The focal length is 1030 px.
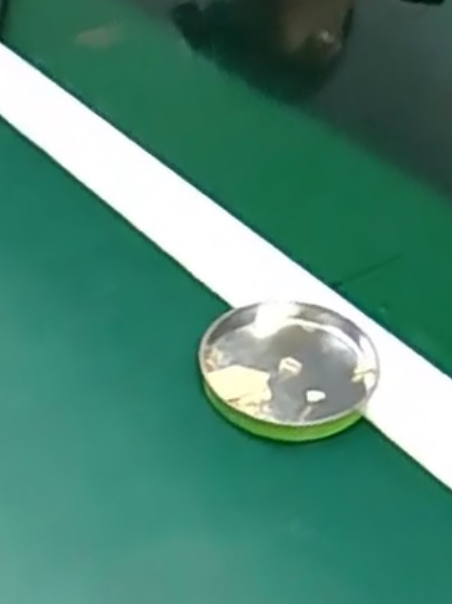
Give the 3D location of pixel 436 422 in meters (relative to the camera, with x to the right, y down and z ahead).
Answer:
(0.077, 0.043, 0.380)

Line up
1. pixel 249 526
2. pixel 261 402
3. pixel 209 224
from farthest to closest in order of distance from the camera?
pixel 209 224, pixel 261 402, pixel 249 526

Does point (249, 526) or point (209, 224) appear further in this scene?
point (209, 224)

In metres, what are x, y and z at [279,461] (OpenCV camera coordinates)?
(0.018, 0.055, 0.363)

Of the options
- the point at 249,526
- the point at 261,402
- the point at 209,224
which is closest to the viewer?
the point at 249,526

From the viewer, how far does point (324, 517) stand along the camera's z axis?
34.7 cm

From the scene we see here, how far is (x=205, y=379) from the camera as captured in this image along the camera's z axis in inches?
15.17

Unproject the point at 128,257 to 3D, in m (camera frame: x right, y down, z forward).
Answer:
(-0.041, -0.019, 0.439)

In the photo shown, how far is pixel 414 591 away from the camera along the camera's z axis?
325mm

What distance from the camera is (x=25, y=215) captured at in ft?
1.517

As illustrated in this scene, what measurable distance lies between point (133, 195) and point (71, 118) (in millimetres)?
70

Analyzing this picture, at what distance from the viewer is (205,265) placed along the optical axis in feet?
1.566

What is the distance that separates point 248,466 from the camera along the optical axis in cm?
36.0

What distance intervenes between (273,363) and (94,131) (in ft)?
0.628

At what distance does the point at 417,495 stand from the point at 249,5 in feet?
3.907

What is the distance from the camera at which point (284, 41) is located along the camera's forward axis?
1472 millimetres

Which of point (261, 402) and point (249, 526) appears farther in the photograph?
point (261, 402)

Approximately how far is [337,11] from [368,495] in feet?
3.975

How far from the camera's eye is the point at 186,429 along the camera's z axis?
14.58 inches

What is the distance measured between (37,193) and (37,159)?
3.4cm

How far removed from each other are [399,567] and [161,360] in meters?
0.115

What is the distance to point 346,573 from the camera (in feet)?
1.081
